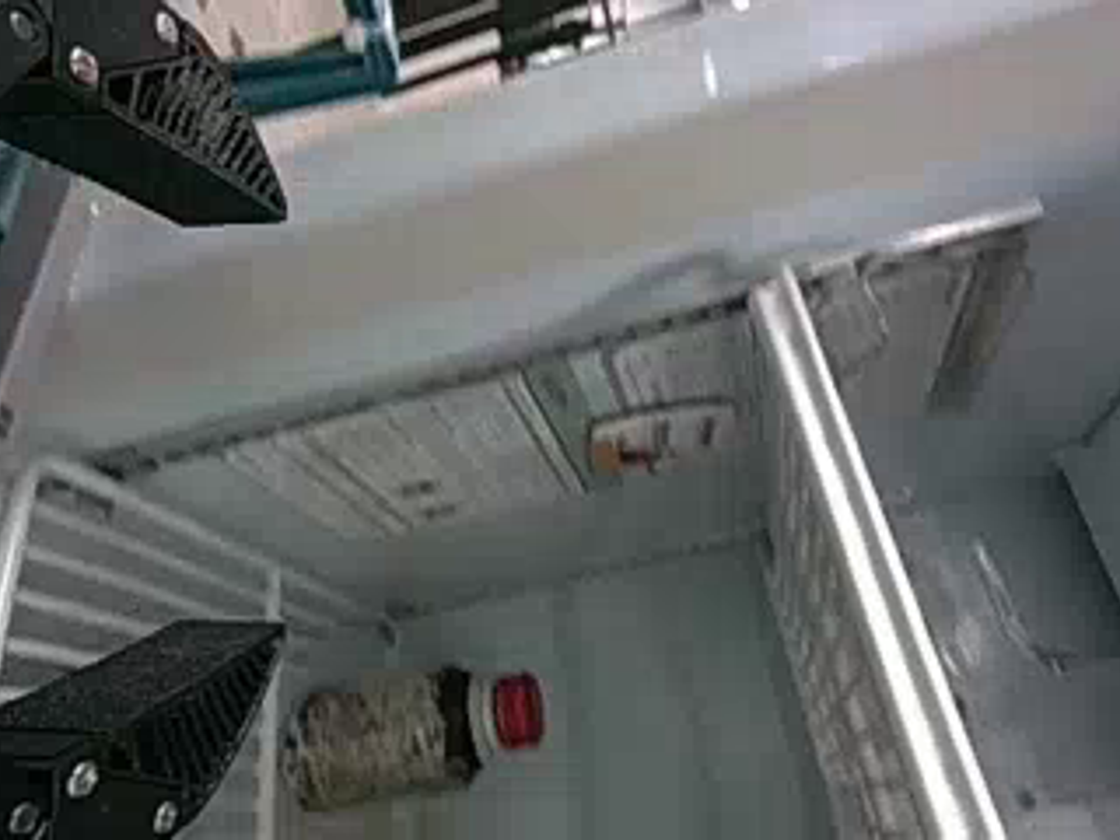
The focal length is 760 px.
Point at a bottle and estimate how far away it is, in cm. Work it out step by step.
Location: (400, 736)
Endpoints: (282, 759), (540, 711)
Span in the image = sqrt((540 - 282)^2 + (759 - 711)^2) = 262 px
Real span ≈ 13.2 cm
Depth = focal length * real span / span in the image = 760 * 13.2 / 262 = 38.3 cm
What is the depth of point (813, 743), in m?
0.475
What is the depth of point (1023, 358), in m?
0.357
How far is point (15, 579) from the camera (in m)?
0.262
